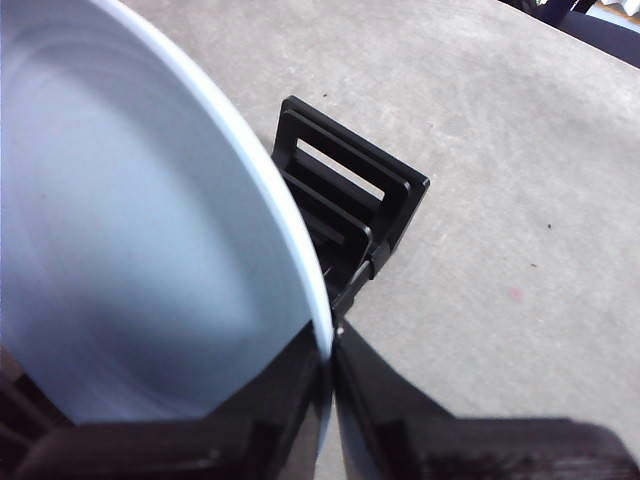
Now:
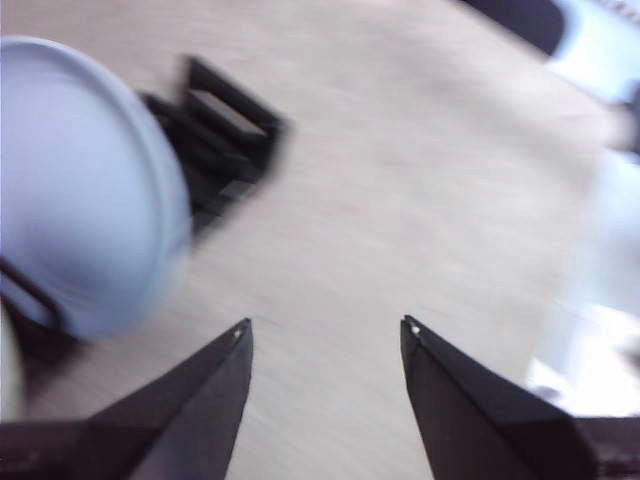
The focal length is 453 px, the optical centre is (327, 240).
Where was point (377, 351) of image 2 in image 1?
out of view
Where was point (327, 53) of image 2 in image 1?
[438, 95]
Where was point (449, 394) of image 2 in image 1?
on the gripper
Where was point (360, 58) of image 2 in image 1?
[477, 99]
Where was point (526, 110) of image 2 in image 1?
out of view
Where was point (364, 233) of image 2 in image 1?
[531, 325]
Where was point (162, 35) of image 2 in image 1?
[248, 86]
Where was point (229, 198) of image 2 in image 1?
[351, 285]
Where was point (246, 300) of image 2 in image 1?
hidden
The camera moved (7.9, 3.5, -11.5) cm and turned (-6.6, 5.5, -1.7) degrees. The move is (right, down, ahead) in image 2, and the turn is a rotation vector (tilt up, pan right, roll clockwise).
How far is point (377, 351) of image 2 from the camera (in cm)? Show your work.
Same point in image 1: out of view, so can't triangulate
Estimated depth ≈ 41.5 cm
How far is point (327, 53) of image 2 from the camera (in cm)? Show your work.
Same point in image 1: (438, 95)
Lens distortion: small
With the camera's turn undone = (438, 95) rotated by (6.6, -5.5, 1.7) degrees = (402, 41)
Parallax in x = 402 - 327 = 75 px
Pixels from centre = 402 - 327 = 75 px
Depth = (focal length * move right - pixels from centre * move ahead) / parallax = (453 * 7.9 - 75 * (-11.5)) / 75 = (3578.7 - (-862.5)) / 75 = 4441.2 / 75 = 59.2 cm
